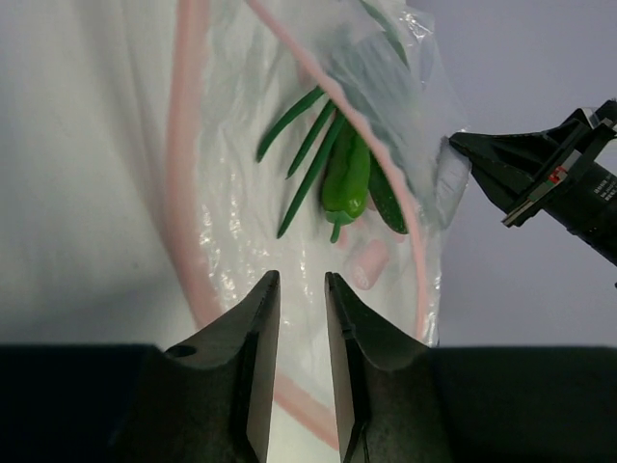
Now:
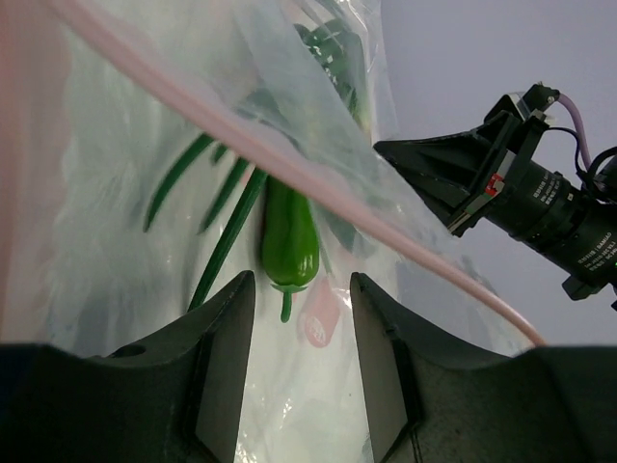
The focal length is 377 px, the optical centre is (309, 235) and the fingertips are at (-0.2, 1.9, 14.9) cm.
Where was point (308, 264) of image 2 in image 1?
[360, 206]
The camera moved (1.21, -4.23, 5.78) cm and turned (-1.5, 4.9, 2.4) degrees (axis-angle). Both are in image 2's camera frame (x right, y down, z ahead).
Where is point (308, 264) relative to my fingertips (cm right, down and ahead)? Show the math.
In image 1: (360, 206)
Lens distortion: small
With the camera's turn undone = (360, 206) rotated by (1.5, -4.9, -2.4) degrees = (326, 195)
Shift in y = 195 − 264 = -69 px
Pixels from centre = 195 − 235 = -40 px
Depth = (focal length × move down − pixels from centre × move ahead) / shift = (377 × (-4.23) − (-40) × 5.78) / (-69) = (-1594.71 − (-231.2)) / (-69) = -1363.51 / (-69) = 19.8 cm
Right of the camera = (x − centre x) × depth / focal length = (308 − 309) × 19.8 / 377 = -0.1 cm
Down from the camera = (y − centre y) × depth / focal length = (264 − 235) × 19.8 / 377 = 1.5 cm
From the fingertips = (right, down, depth) − fingertips = (-0.1, 1.5, 19.8) − (-0.2, 1.9, 14.9) = (0.1, -0.4, 4.9) cm
Is that point where the fingertips would close? no
